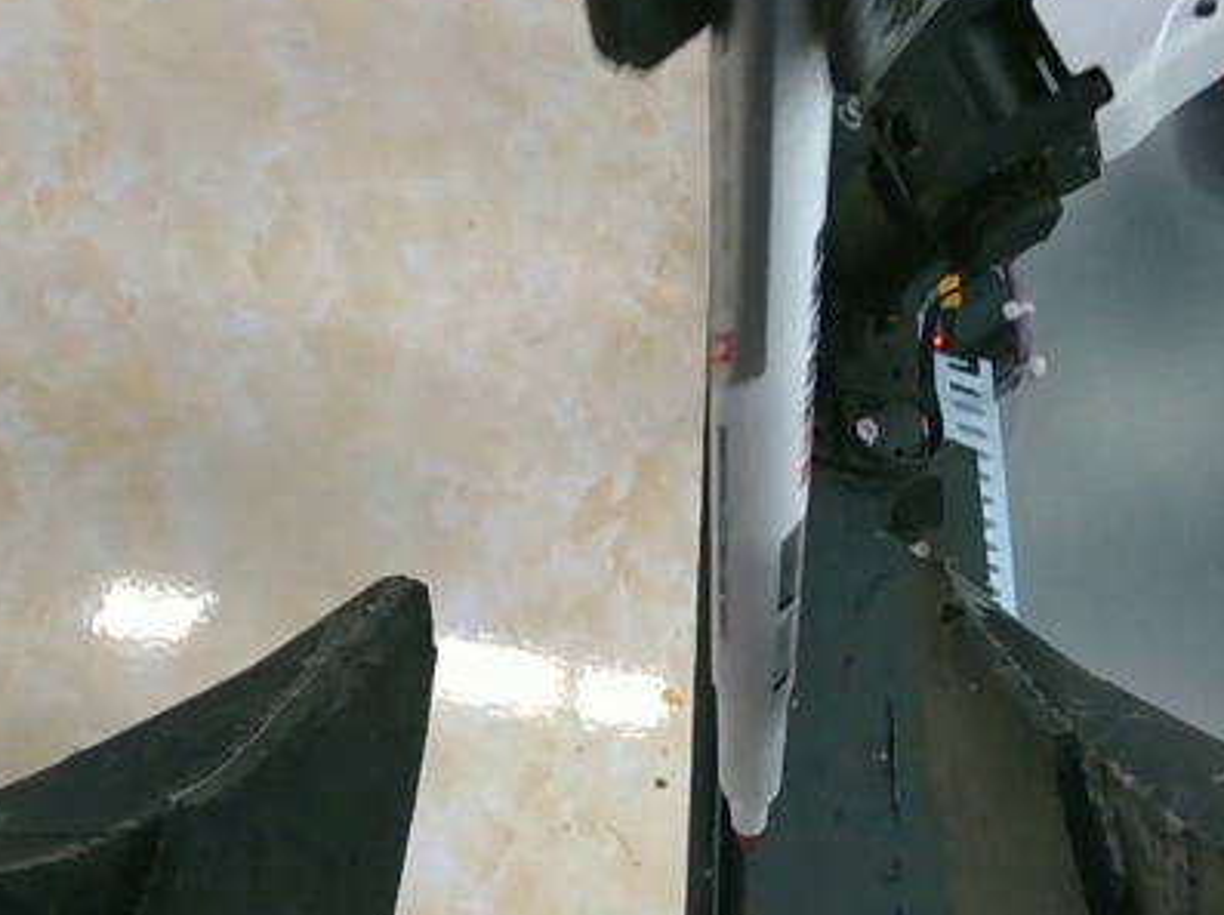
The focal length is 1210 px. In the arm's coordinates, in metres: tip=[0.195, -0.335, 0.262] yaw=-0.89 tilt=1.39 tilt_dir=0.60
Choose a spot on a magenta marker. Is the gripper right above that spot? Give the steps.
Magenta marker: pixel (769, 60)
Where the gripper would land: (324, 889)
Gap right in the image ≈ -0.022 m, ignoring height (the point only appears right of the landing spot because of the viewpoint)
Gap up in the image ≈ 0.016 m
Image right, in the arm's axes = (cos(yaw), sin(yaw)) = (cos(-0.89), sin(-0.89)) = (0.629, -0.777)
Image up, in the arm's axes = (-sin(yaw), cos(yaw)) = (0.777, 0.629)
Move = gap right * image right + gap up * image up = -0.022 * (0.629, -0.777) + 0.016 * (0.777, 0.629) = (-0.001, 0.027) m
Goal = tip + move = (0.195, -0.335) + (-0.001, 0.027) = (0.194, -0.308) m
Distance to move = sqrt((-0.001)^2 + 0.027^2) = 0.027 m
Lined up (within 0.02 m)? 0.027 >= 0.02, so no
